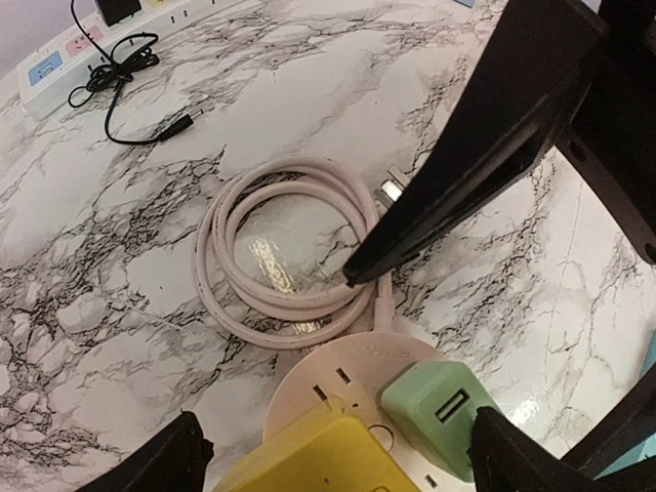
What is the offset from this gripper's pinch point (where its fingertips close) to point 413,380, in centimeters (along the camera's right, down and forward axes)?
(2.6, -0.9, 1.9)

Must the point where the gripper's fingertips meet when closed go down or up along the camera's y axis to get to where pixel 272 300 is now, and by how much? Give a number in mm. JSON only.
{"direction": "up", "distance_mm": 29}

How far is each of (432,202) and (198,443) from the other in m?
0.094

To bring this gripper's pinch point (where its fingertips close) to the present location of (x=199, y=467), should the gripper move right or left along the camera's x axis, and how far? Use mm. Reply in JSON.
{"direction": "left", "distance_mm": 42}

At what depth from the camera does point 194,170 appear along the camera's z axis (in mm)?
205

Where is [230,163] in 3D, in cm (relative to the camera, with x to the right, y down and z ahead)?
(-6.6, -5.7, 20.9)

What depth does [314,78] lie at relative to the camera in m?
0.238

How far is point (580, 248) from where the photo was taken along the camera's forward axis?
0.688 ft

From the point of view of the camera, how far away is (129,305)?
6.86 inches

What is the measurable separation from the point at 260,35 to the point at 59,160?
0.639ft

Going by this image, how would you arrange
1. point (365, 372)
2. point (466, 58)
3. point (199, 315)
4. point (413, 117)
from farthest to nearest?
point (466, 58) > point (413, 117) > point (199, 315) > point (365, 372)

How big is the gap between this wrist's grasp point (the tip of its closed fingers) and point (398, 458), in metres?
0.061

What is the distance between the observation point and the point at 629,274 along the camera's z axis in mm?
207

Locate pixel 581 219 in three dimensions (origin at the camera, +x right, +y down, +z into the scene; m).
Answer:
(0.189, -0.026, 0.218)

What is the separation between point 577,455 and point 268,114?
9.65 inches

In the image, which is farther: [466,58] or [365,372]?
[466,58]

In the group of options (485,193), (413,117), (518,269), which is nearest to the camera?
(485,193)

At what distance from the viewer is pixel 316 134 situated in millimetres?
220

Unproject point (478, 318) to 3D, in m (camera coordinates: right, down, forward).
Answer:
(0.084, 0.038, 0.188)

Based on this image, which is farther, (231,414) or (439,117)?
(439,117)

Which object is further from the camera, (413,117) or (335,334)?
(413,117)

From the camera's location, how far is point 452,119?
6.1 cm

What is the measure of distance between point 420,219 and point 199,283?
143mm

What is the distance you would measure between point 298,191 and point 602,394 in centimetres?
24.6

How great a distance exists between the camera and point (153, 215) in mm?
193

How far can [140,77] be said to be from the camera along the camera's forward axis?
23.2 centimetres

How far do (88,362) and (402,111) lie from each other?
26.5cm
